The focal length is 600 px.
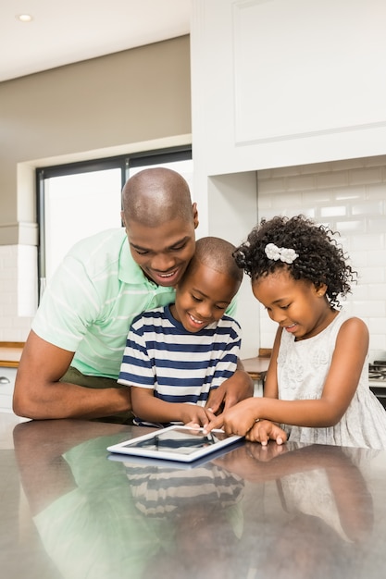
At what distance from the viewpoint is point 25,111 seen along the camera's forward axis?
13.6ft

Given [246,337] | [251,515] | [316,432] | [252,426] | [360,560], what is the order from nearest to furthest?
[360,560], [251,515], [252,426], [316,432], [246,337]

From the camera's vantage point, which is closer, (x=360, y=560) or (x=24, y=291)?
(x=360, y=560)

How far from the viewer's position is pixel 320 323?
1536mm

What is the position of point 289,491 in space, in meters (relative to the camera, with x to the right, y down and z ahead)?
(0.12, 0.25, 0.74)

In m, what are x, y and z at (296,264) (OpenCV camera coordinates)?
(0.25, -0.06, 1.44)

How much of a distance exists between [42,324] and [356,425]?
0.78 meters

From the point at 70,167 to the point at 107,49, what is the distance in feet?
2.83

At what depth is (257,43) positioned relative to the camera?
2.59 metres

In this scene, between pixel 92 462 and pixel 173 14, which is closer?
pixel 92 462

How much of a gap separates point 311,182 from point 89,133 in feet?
5.36

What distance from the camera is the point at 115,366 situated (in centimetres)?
163

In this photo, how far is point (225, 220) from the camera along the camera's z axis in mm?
2824

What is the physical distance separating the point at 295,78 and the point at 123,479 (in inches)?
83.1

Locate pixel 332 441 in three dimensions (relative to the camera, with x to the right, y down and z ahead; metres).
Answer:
(0.33, 0.36, 1.44)

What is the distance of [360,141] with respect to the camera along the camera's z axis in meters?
2.40

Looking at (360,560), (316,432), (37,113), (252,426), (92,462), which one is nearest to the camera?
(360,560)

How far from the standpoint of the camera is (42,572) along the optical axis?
0.53 meters

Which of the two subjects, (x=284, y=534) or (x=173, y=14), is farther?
(x=173, y=14)

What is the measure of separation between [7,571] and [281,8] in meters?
2.52

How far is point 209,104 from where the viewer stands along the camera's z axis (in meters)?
2.71

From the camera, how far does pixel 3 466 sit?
893 mm

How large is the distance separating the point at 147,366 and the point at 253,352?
1591mm
